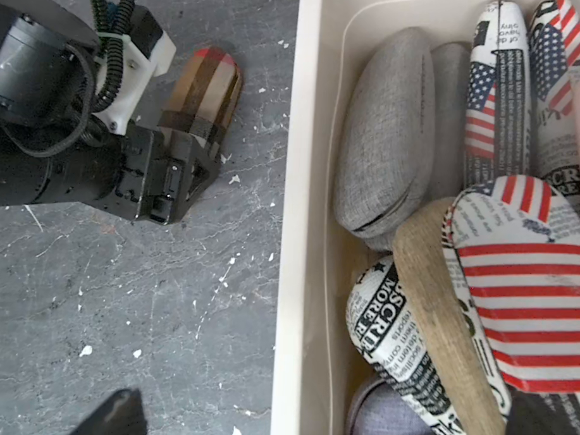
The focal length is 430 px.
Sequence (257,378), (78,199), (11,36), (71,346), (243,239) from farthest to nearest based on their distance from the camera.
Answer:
(71,346) > (243,239) > (257,378) > (78,199) > (11,36)

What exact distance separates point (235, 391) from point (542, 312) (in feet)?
0.919

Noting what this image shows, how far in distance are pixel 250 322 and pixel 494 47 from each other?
281 mm

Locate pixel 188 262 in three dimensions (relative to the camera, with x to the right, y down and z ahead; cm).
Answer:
(-9.2, 3.7, 41.3)

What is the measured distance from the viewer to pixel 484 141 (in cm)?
23.6

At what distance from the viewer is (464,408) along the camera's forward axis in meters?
0.189

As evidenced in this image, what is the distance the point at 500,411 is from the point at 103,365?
354 millimetres

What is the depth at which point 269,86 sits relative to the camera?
425 mm

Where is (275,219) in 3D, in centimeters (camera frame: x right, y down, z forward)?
(-1.2, -0.1, 39.7)

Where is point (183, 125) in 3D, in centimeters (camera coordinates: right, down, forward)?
(-9.8, -8.2, 40.1)

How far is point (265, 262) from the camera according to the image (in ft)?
1.288

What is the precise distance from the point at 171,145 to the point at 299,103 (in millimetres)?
153

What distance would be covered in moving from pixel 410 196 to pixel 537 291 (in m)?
0.067

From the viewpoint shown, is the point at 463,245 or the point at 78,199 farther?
the point at 78,199

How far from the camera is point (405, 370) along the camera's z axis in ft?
0.703

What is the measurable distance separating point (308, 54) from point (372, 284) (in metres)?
0.120

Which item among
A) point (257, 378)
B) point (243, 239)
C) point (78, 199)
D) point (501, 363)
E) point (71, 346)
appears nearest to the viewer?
point (501, 363)

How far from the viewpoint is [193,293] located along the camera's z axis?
0.406 meters

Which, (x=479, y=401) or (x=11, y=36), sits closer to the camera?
(x=479, y=401)

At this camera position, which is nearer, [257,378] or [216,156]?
[257,378]

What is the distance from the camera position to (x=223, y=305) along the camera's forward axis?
396 millimetres

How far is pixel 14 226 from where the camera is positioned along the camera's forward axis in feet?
1.565

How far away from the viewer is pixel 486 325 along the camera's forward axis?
0.553 feet
